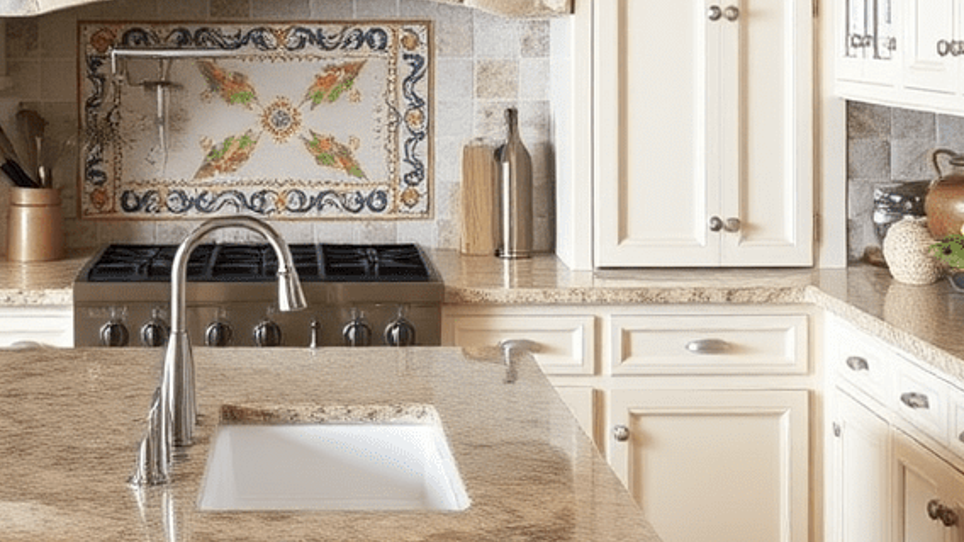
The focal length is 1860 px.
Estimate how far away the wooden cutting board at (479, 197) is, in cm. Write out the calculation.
Edge pixels: (479, 140), (479, 255)
Actual span ≈ 29.8 cm
Span in pixels = 255 - 140 = 115 px
Distance from the camera = focal length * actual span / span in pixels = 1860 * 29.8 / 115 = 482.0 cm
